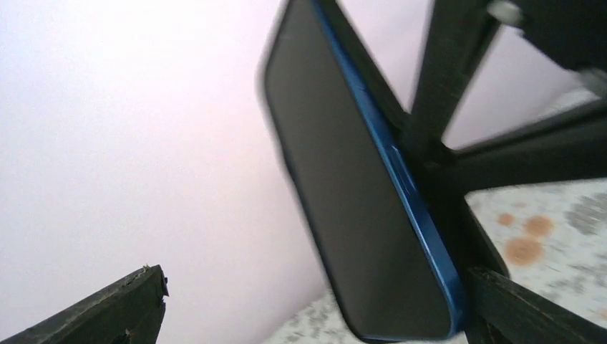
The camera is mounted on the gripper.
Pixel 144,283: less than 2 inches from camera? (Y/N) N.
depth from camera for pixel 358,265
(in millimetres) Roughly 139 millimetres.
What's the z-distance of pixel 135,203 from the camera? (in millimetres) Roughly 394 millimetres.
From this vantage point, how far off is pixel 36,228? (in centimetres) Roughly 37.1 centimetres.
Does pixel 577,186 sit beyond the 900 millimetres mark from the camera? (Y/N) N.
